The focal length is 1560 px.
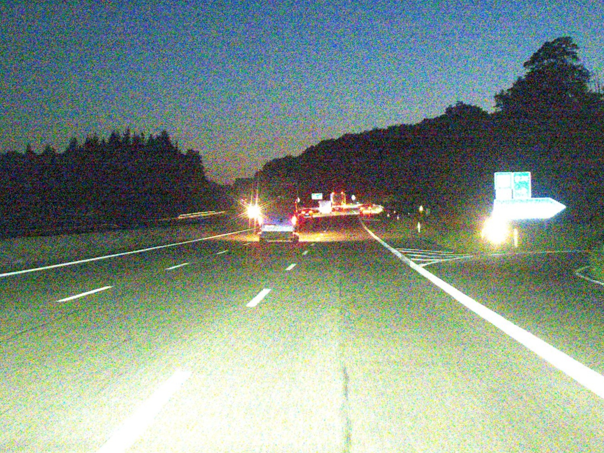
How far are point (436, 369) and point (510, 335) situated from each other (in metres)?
4.95

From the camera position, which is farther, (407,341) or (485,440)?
(407,341)

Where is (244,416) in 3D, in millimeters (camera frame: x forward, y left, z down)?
(11913, 439, 1444)

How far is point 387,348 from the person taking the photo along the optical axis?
1826 cm

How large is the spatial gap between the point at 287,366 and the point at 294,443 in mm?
5511

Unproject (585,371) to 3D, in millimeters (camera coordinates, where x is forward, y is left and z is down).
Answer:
(15701, -2862, 1456)

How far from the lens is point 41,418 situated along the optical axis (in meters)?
11.9

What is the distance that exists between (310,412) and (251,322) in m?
10.6

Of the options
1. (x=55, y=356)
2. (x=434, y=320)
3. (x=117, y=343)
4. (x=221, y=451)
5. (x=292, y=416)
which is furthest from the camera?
(x=434, y=320)

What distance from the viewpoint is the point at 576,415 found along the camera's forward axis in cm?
1223

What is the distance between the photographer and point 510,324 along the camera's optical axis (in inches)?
889

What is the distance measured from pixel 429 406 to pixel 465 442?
79.9 inches

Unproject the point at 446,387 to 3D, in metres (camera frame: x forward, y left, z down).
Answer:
(13.98, -1.30, 1.44)

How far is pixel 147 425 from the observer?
11442 millimetres

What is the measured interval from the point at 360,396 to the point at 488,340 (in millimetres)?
6509

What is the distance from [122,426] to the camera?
11.4 meters

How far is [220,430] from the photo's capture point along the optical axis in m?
11.2

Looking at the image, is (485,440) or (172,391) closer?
(485,440)

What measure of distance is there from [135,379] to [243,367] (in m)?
1.62

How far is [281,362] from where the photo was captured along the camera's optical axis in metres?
16.5

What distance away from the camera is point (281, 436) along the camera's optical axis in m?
10.9

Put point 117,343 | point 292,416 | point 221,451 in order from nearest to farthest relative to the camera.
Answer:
point 221,451 → point 292,416 → point 117,343

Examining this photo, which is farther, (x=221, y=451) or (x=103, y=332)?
(x=103, y=332)
